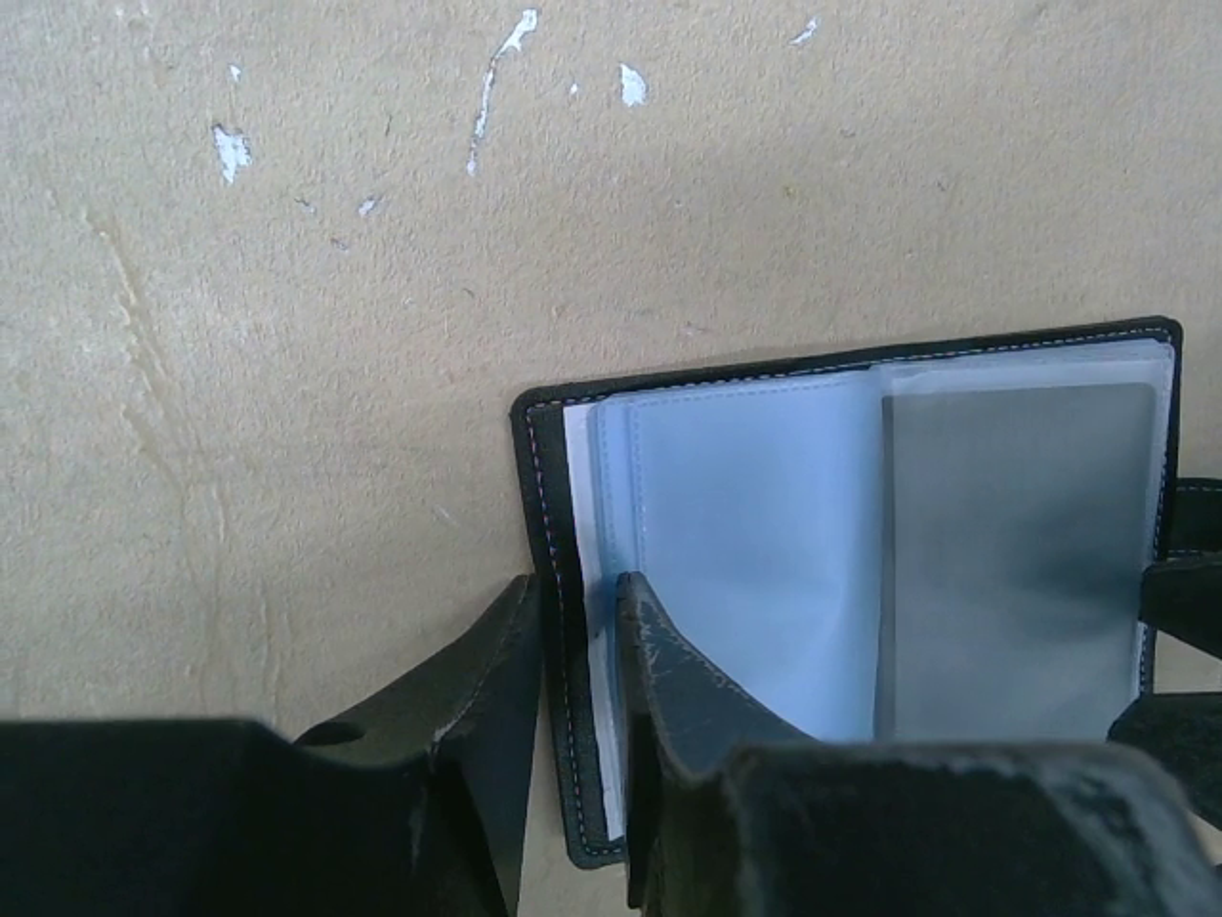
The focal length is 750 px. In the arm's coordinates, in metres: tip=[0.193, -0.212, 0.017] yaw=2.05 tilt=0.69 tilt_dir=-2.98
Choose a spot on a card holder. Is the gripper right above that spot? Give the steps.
Card holder: at (902, 539)
Where the gripper would land: (579, 589)
Offset right in the picture: about 0.072 m
Offset up in the picture: about 0.006 m
Picture right, in the arm's axes = (cos(yaw), sin(yaw)) = (cos(2.05), sin(2.05)) = (-0.461, 0.887)
Picture up, in the arm's axes = (-sin(yaw), cos(yaw)) = (-0.887, -0.461)
Move = offset right * picture right + offset up * picture up = 0.072 * (-0.461, 0.887) + 0.006 * (-0.887, -0.461) = (-0.039, 0.061) m
Goal = tip + move = (0.193, -0.212) + (-0.039, 0.061) = (0.154, -0.151) m
Length of the move = sqrt((-0.039)^2 + 0.061^2) = 0.072 m
Lined up (within 0.02 m)? 0.072 >= 0.02, so no
